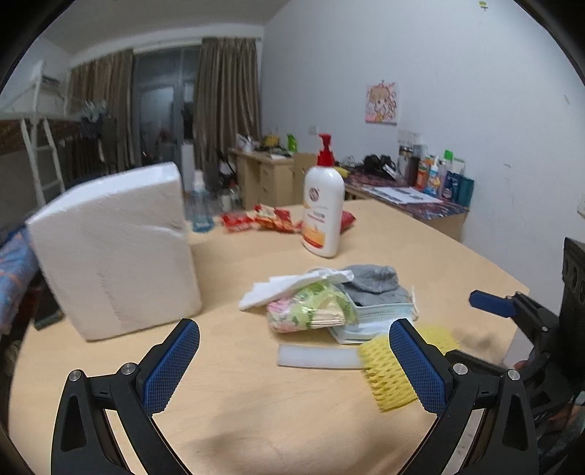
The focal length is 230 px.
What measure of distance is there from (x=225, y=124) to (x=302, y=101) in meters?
1.573

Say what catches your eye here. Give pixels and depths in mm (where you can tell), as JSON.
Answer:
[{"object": "mask", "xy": [369, 316], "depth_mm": 214}, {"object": "yellow net", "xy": [387, 372]}, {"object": "foam strip", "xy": [316, 356], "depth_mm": 199}, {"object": "white foam box", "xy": [113, 248], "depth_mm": 158}, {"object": "round wooden table", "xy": [255, 420], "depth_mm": 145}]

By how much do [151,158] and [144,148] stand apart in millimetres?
204

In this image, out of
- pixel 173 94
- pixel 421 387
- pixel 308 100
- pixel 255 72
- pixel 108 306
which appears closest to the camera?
pixel 421 387

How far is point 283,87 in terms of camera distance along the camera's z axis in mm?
2310

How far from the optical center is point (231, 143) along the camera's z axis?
3193 mm

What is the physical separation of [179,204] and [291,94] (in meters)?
2.706

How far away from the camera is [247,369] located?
189 millimetres

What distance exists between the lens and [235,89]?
2766mm

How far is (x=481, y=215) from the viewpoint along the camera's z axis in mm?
824

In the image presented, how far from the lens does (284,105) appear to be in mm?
2397

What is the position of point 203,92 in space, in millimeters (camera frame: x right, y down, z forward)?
(-1398, -2477, 2593)

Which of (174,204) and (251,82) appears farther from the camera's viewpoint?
(251,82)

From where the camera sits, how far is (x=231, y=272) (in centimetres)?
32.9

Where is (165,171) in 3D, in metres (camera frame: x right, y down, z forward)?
(-0.151, -0.097, 0.220)

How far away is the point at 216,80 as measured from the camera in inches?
101.12

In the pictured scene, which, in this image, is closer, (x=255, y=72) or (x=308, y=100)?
(x=308, y=100)

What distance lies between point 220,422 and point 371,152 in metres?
1.664
